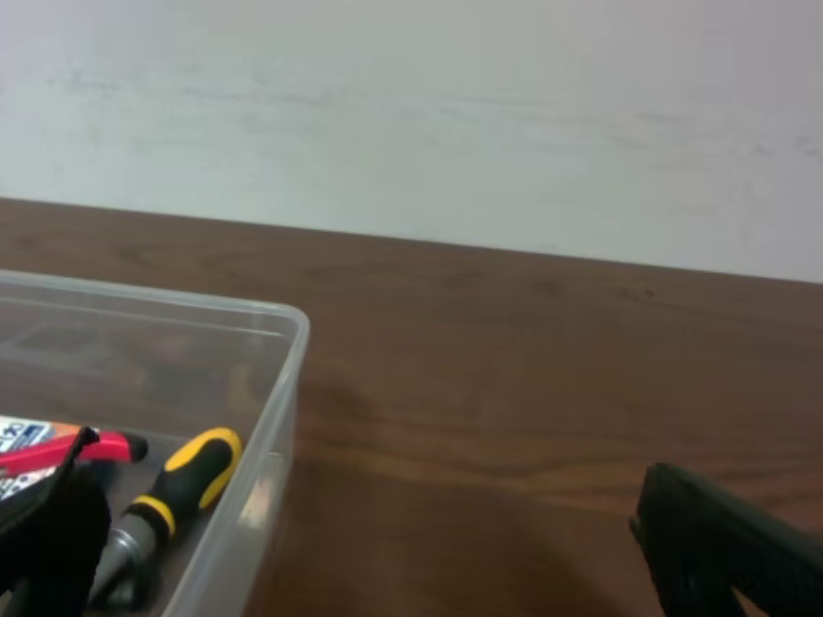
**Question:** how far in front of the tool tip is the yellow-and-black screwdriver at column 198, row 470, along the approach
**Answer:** Roughly 5.8 inches

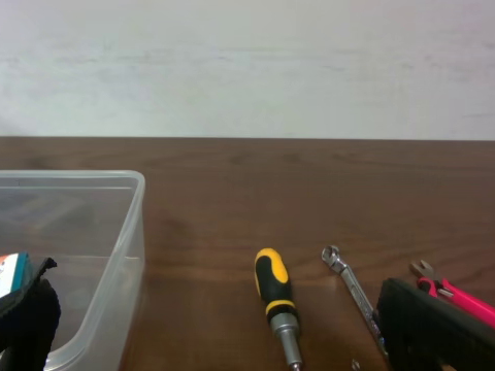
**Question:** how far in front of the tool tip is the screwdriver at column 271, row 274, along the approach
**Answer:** Roughly 6.2 inches

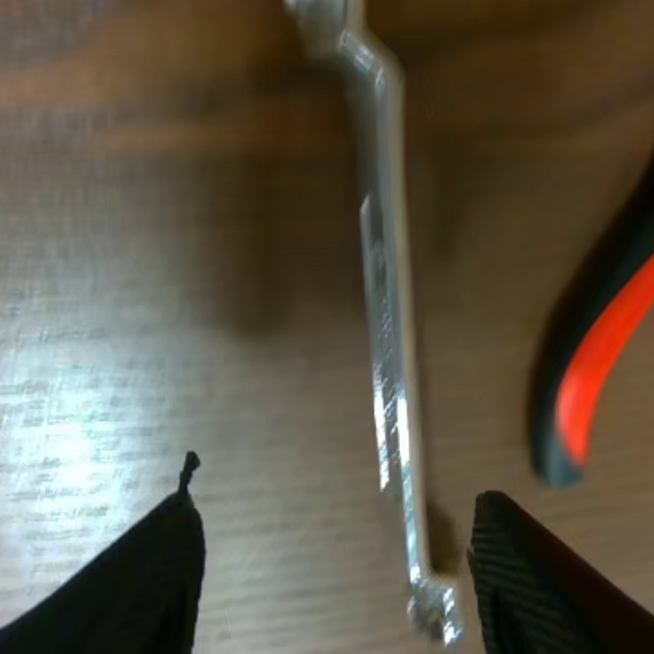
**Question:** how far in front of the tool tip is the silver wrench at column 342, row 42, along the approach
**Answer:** Roughly 2.1 inches

